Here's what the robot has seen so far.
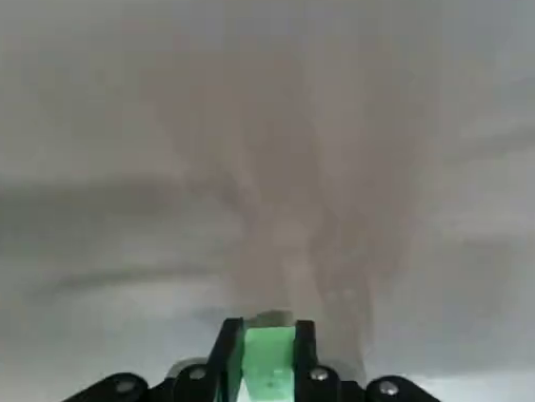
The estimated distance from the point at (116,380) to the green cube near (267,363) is 6 cm.
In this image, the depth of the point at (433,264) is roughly 15 cm.
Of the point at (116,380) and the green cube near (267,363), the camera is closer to the point at (116,380).
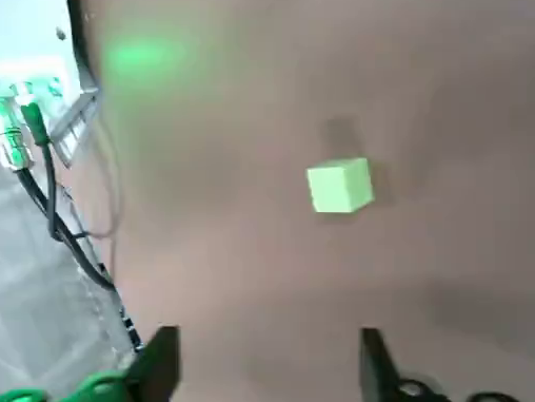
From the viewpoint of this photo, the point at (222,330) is 33 cm away.
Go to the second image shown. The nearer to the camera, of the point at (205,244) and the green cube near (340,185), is the green cube near (340,185).
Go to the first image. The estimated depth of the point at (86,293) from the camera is 18 cm.
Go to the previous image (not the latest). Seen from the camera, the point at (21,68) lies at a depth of 15 cm.
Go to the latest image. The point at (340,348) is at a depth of 23 cm.
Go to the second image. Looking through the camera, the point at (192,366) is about 39 cm away.
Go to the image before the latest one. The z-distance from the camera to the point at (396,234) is 15 cm.
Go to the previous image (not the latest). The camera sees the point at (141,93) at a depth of 14 cm.
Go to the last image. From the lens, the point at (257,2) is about 20 cm away.
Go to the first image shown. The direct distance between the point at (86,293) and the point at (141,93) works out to 10 cm.
